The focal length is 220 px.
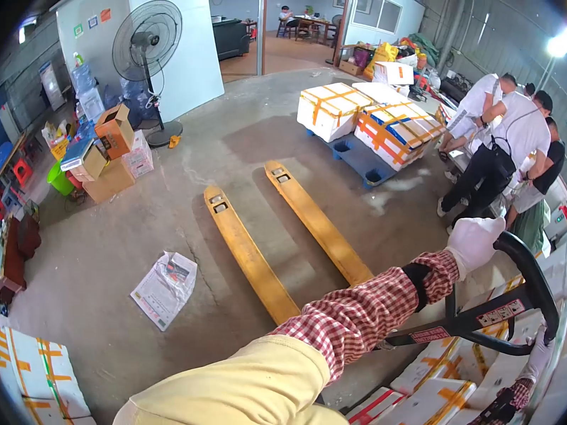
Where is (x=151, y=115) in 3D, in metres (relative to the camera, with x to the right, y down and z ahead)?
(-1.773, -1.302, 2.327)

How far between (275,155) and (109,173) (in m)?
1.574

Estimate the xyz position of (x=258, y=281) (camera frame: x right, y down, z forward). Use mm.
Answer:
(-147, 400, 1210)

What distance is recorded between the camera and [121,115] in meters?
1.292

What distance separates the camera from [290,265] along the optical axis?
1.437 m

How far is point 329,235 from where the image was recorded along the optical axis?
1.414 meters

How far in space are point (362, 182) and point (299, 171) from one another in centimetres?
55.9

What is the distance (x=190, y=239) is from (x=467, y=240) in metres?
1.504

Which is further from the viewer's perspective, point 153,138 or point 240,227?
point 153,138

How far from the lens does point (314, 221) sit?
1461mm

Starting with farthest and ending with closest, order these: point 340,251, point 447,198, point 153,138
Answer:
point 153,138 > point 447,198 > point 340,251

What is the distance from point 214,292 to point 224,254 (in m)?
0.263

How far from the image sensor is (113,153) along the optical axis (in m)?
1.386

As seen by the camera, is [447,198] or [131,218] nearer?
[131,218]

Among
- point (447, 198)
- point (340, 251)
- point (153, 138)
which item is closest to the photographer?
point (340, 251)

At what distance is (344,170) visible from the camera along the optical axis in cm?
186.6

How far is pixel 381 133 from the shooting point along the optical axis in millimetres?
1715

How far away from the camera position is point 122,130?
1368 millimetres

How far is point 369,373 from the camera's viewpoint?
3.329 feet

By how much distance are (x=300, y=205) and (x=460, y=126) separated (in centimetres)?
206.6

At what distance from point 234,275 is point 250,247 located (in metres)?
0.204

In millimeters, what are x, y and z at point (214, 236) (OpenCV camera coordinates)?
(-466, 159, 1430)
